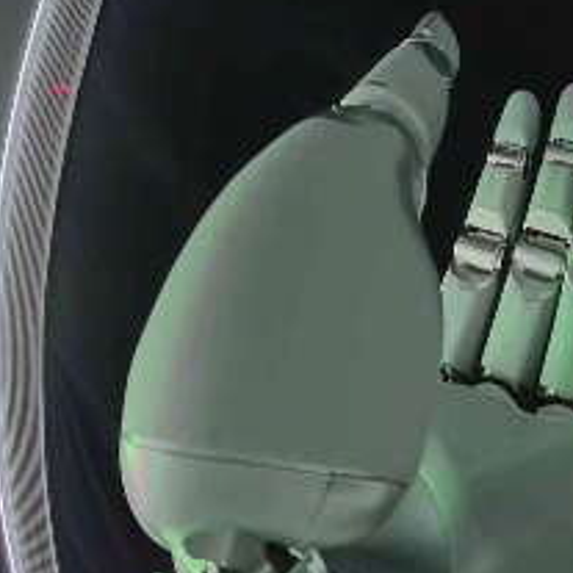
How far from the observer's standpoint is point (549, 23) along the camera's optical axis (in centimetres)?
33.0

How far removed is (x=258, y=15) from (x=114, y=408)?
755 millimetres

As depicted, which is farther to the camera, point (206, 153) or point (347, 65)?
point (206, 153)

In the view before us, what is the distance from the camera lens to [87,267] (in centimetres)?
96.5

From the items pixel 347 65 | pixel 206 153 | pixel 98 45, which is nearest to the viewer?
pixel 347 65

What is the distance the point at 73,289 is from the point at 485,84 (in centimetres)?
107.2

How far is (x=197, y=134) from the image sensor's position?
706 millimetres

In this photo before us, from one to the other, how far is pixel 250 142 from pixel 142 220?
1.059ft

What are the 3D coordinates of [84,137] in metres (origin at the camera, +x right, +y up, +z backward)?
(-0.615, 0.308, -1.035)

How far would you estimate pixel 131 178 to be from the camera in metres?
0.845

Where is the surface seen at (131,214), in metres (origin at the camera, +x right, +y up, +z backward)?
(-0.353, 0.112, -0.838)

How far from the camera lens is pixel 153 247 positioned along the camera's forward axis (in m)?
0.780

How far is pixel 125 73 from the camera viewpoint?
0.907m

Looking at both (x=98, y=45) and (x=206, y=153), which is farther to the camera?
(x=98, y=45)

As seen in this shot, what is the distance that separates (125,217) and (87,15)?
27.15 inches

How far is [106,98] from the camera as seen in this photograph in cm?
96.6

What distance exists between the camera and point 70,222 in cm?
104.8

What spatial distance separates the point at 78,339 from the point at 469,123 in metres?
1.020

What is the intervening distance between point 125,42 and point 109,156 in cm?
25.8

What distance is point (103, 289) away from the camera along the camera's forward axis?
90.5 centimetres

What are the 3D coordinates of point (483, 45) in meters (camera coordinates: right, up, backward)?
(0.241, 0.239, -0.385)

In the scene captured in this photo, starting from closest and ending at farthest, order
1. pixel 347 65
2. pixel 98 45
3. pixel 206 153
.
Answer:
pixel 347 65 < pixel 206 153 < pixel 98 45
